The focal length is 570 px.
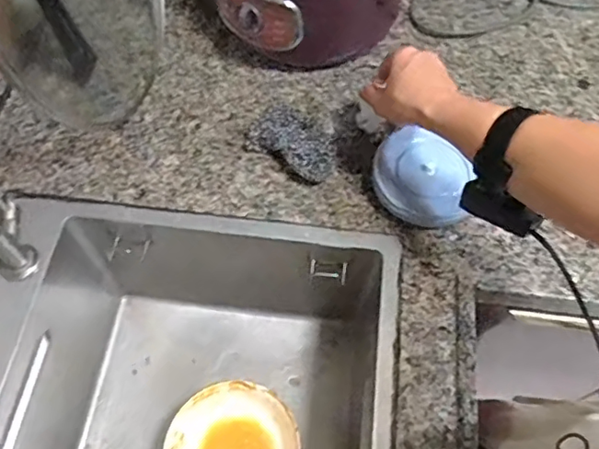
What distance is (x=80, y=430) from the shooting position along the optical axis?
2.397ft

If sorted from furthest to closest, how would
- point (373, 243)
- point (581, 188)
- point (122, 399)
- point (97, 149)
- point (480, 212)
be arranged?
1. point (122, 399)
2. point (97, 149)
3. point (373, 243)
4. point (480, 212)
5. point (581, 188)

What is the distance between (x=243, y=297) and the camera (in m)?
0.78

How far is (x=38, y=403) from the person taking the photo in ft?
2.31

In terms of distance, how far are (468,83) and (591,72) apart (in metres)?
0.17

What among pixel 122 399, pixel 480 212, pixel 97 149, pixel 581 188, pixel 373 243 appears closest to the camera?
pixel 581 188

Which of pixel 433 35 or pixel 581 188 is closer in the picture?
pixel 581 188

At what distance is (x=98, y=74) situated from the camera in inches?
28.67

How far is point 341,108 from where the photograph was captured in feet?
2.35

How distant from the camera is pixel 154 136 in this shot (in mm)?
691

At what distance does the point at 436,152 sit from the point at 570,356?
1.395 feet

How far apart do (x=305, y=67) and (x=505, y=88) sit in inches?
10.26

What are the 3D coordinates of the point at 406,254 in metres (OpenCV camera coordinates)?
(0.115, 0.032, 0.609)

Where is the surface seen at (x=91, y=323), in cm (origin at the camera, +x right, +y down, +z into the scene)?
(-28.3, 13.5, 77.3)

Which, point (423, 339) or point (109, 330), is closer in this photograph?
point (423, 339)

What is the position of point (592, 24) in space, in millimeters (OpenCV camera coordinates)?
(411, -281, 797)

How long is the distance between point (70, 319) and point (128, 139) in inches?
10.19

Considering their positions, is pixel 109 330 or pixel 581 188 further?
pixel 109 330

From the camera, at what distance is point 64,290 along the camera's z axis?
0.75 metres

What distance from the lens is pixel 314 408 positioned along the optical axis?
748 millimetres

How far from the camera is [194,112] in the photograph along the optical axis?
2.341 ft

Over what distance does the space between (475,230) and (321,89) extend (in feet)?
0.87

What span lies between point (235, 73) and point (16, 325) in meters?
0.40
